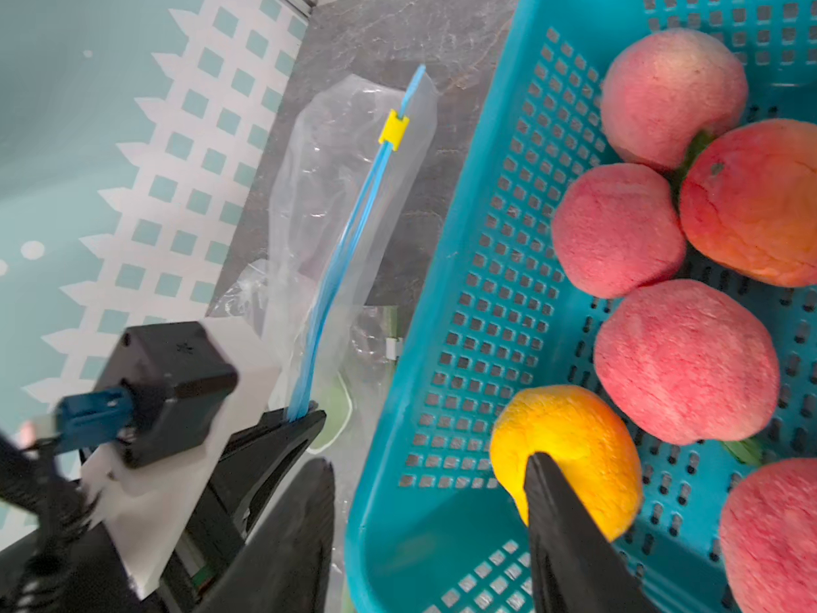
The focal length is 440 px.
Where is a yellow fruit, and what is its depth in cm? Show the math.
Location: (557, 421)
Edge pixels: (491, 443), (641, 472)
Size in the image = √((641 − 491)² + (472 − 443)²) = 153 px
Actual size ≈ 7.2 cm
Distance = focal length × actual size / size in the image = 440 × 7.2 / 153 = 20.7 cm
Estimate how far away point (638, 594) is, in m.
0.064
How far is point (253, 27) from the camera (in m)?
0.674
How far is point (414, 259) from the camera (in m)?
0.398
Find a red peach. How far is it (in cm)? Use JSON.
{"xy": [614, 226], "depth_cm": 22.3}
